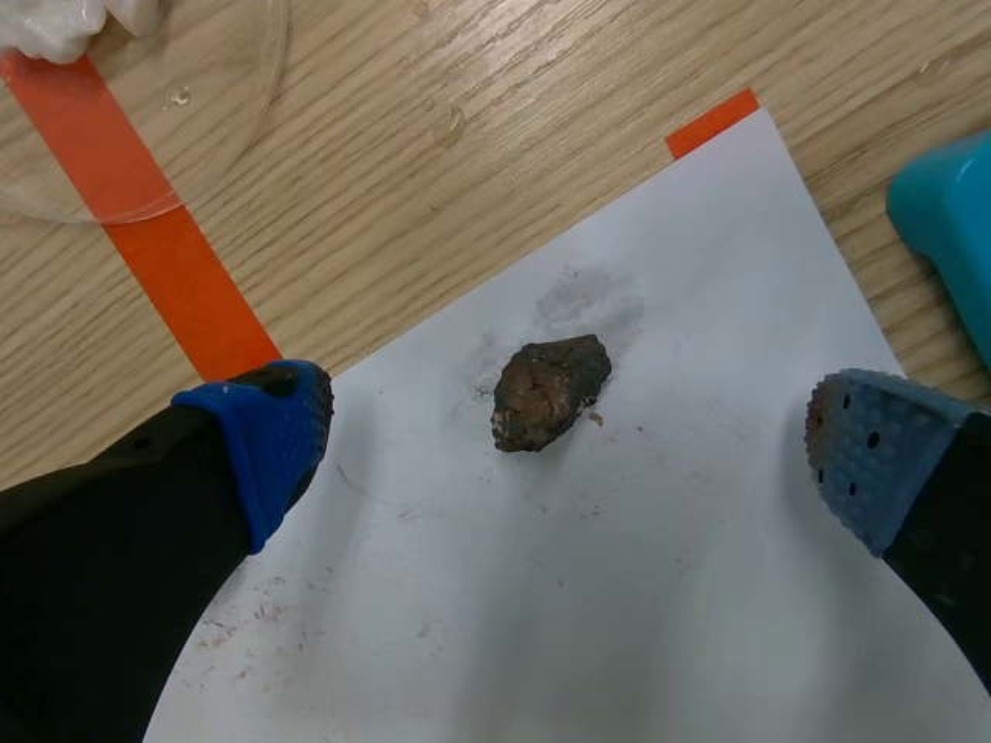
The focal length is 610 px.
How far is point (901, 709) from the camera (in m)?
0.14
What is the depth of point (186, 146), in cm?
13.4
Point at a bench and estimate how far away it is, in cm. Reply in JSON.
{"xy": [463, 141], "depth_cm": 12.9}
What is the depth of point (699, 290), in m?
0.13
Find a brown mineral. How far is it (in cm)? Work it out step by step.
Location: (550, 392)
Endpoints: (494, 442), (594, 336)
Span in the image = sqrt((594 - 494)^2 + (442 - 336)^2) = 146 px
Physical span: about 3.0 cm
Depth = focal length * physical span / span in the image = 610 * 3.0 / 146 = 12.5 cm
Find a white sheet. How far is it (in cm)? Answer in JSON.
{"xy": [652, 618], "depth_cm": 14.1}
